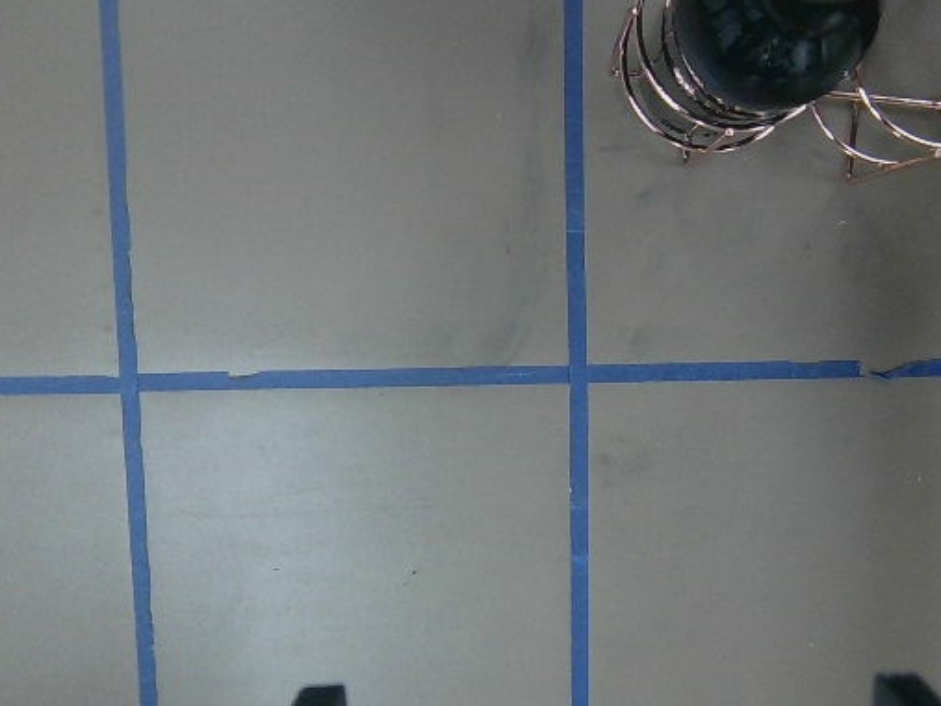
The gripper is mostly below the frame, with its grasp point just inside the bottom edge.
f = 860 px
tool tip to the bottle at (773,13), distance please
Use cm. Return JSON.
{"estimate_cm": 22}
